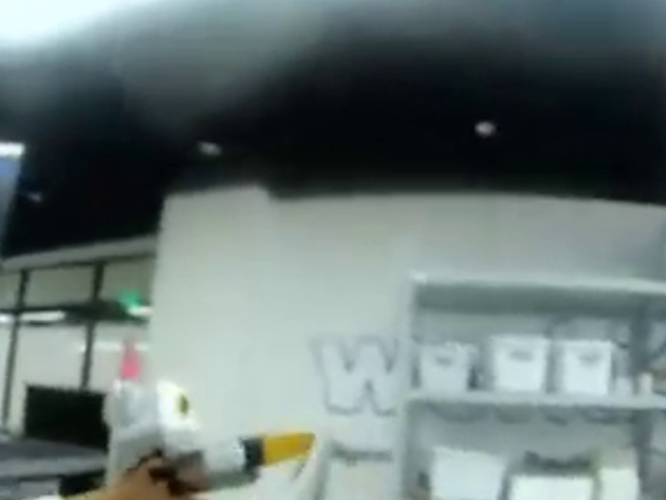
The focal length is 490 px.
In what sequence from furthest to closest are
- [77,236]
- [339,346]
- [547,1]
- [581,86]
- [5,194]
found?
[77,236], [339,346], [581,86], [547,1], [5,194]

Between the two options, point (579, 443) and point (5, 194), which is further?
point (579, 443)

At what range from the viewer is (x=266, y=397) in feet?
9.56

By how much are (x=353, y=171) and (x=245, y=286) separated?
1.06 meters

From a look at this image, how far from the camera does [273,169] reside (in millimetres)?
3325

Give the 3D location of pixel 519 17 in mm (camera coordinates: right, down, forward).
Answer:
(907, -1126, 2016)

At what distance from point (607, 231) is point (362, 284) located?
1705 millimetres

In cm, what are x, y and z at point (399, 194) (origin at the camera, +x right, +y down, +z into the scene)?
(45.1, -37.7, 326.7)

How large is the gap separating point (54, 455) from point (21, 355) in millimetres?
2220

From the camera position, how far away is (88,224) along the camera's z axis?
13.228 ft

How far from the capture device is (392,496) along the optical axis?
2043 millimetres

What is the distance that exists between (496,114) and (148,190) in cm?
253.6

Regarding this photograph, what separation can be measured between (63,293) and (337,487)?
123.34 inches

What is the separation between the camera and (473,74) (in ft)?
7.99

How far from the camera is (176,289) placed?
310.1cm

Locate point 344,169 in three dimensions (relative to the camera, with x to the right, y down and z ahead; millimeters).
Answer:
(89, -544, 3284)

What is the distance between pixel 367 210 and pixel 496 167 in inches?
36.17

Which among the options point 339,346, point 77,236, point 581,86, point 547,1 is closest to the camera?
point 547,1

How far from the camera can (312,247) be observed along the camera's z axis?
321.9 cm

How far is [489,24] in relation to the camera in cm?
209.6

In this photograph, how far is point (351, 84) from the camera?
2.61 meters

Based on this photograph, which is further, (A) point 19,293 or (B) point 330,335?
(A) point 19,293

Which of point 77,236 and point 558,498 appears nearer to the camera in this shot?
point 558,498
